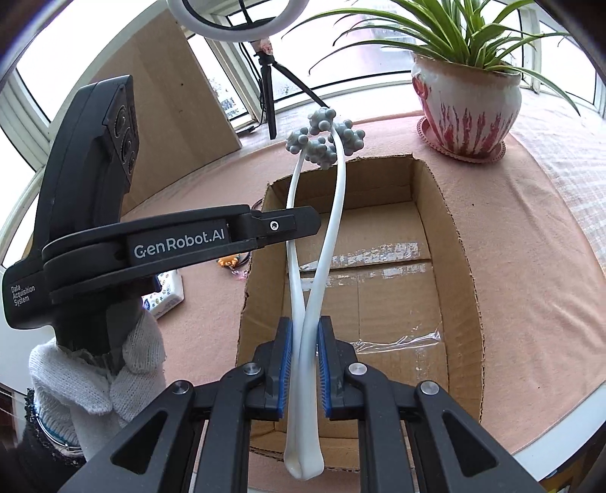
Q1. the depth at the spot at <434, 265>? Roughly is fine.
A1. ~201 millimeters

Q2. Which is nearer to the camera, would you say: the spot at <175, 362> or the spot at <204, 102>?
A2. the spot at <175, 362>

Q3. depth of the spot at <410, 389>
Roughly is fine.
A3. ~69 millimeters

